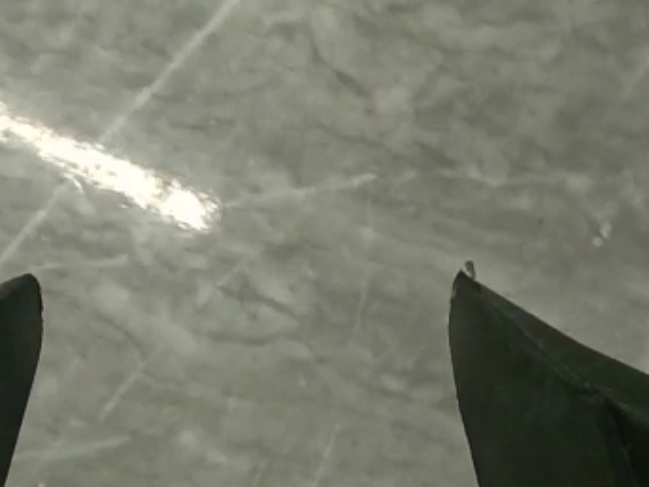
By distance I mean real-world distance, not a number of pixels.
How far apart, point to point, are the point at [557, 308] and the point at [208, 95]? Reply in plain English. Somewhere around 15.2 centimeters.
Give the depth of the point at [208, 95] relative to the camera. Reply in plain English. 28.1 centimeters, roughly.
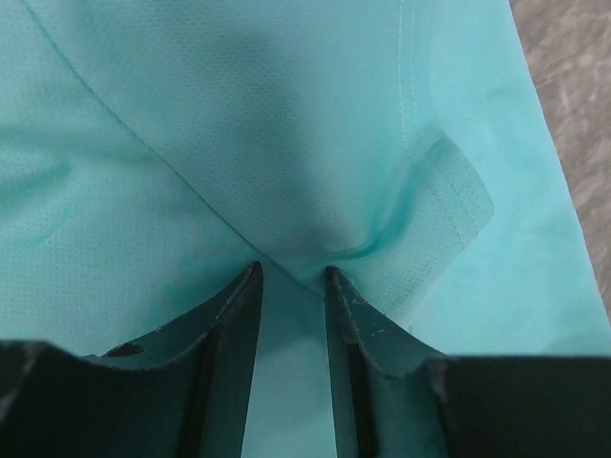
How far apart, point to point, are the point at [158, 124] and the point at [201, 78]? Reply in plain English. Somewhere around 2.0 centimeters.
Give the depth of the point at [229, 126] relative to the camera. Reply in plain English. 13.7 centimeters, roughly.
